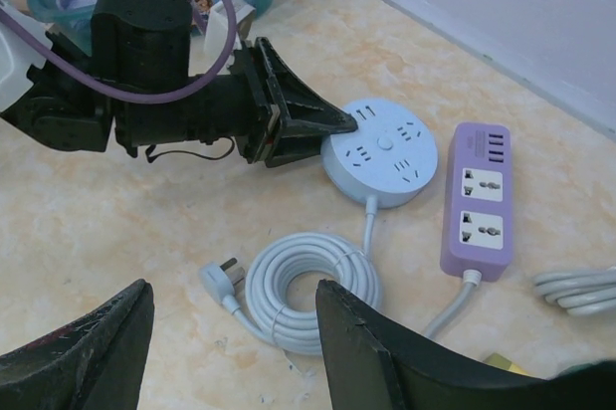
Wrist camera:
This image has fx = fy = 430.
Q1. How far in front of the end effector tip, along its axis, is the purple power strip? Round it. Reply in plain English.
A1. Looks like 20 centimeters.

